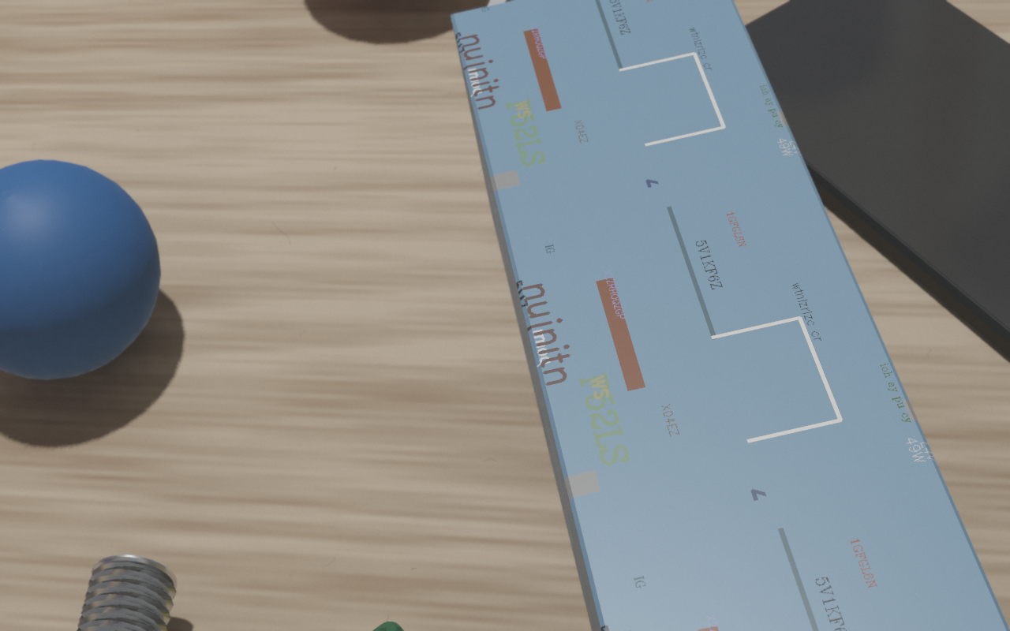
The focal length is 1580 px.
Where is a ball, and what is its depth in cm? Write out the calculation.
Location: (71, 270)
Edges: (80, 165), (80, 374)
Span in pixels = 374 - 165 = 209 px
Actual span ~ 5.3 cm
Distance from the camera = focal length * actual span / span in pixels = 1580 * 5.3 / 209 = 40.1 cm
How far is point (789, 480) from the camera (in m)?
0.285
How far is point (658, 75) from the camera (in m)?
0.359
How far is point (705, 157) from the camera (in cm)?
34.0
